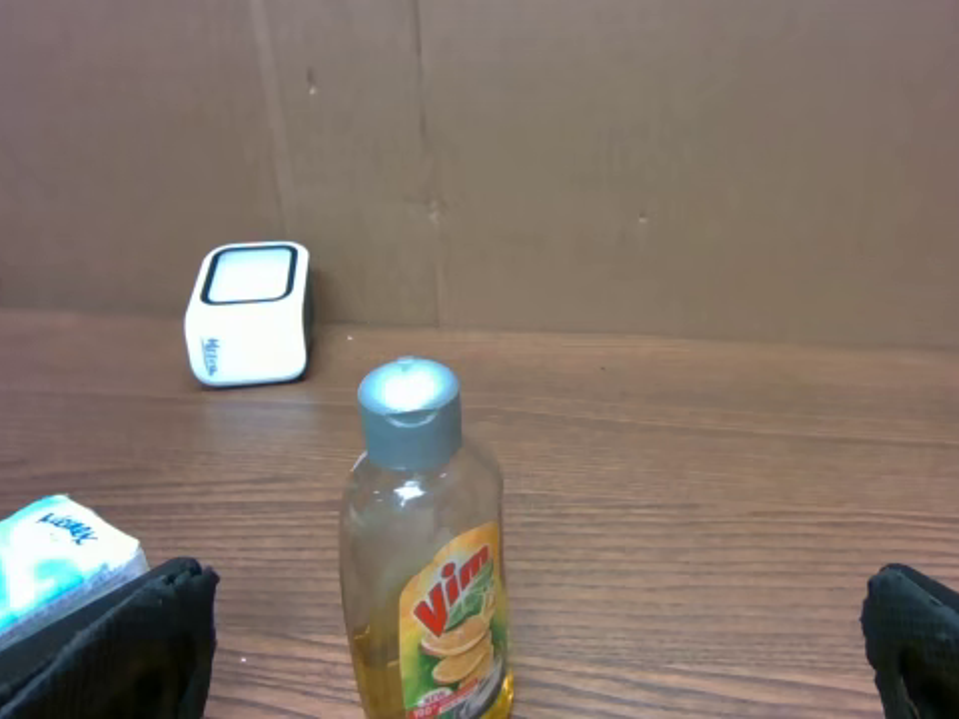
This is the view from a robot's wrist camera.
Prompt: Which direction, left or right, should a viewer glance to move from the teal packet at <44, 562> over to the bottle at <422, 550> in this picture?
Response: right

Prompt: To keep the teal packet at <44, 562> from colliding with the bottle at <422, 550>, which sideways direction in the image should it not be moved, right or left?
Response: right

